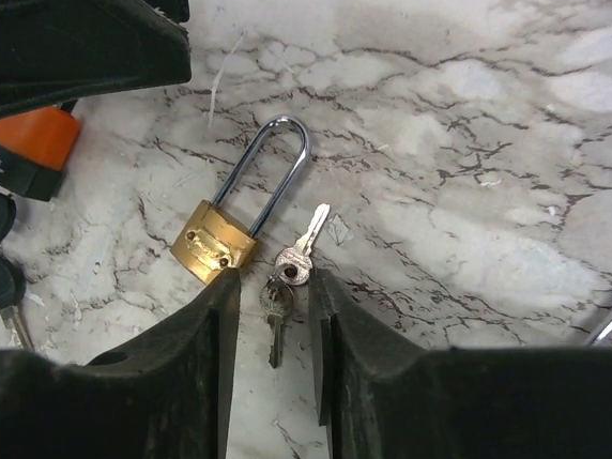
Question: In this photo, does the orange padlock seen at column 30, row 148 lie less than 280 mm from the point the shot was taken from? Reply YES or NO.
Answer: YES

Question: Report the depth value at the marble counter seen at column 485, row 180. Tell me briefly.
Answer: Depth: 148 mm.

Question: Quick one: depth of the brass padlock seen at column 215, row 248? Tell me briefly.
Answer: Approximately 163 mm.

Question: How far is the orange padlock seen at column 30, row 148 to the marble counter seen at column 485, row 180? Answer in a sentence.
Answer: The distance is about 189 mm.

